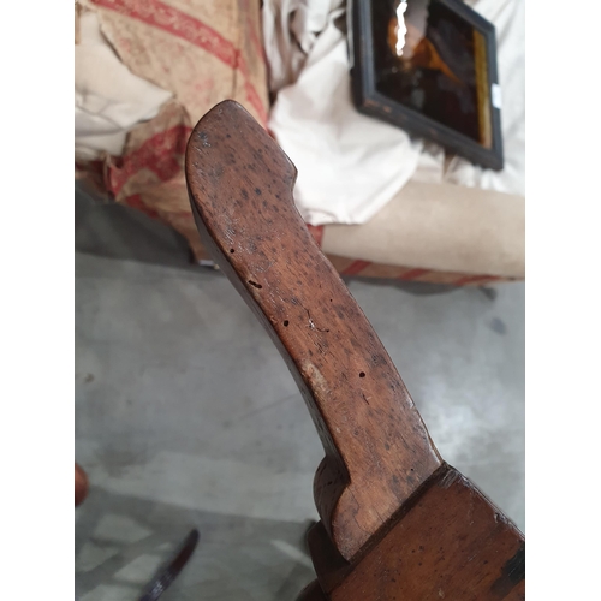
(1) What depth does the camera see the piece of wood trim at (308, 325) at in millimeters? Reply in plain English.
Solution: The distance between the lens and the piece of wood trim at (308, 325) is 318 mm.
